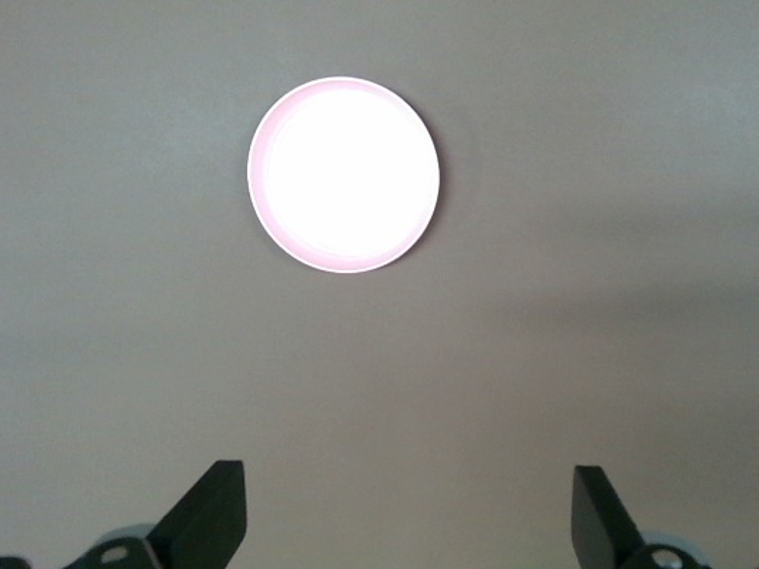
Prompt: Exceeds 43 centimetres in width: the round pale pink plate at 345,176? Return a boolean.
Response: false

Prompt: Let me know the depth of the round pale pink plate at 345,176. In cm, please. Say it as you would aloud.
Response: fifty-nine centimetres

